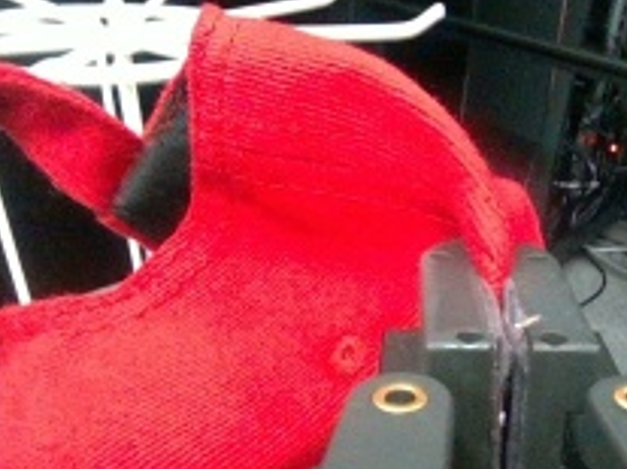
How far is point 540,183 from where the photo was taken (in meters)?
1.615

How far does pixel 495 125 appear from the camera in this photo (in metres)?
1.602

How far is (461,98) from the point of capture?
1.607 metres

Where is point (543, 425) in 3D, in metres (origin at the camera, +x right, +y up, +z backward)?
(0.028, -0.023, -0.076)

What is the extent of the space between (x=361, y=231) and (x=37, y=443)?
0.070m

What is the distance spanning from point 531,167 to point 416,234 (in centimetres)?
155.4

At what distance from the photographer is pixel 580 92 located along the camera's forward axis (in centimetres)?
182.5

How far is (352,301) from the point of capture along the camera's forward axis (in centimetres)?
14.0

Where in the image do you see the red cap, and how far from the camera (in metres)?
[231,279], 0.145 metres

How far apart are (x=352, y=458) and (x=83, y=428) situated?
78mm

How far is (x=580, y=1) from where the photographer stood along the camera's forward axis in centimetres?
139.0

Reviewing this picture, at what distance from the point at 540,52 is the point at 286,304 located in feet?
3.865

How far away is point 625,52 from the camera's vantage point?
6.276 ft

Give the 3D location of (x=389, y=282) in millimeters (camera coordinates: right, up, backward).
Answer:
(16, -10, -138)

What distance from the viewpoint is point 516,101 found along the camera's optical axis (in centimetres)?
153.4
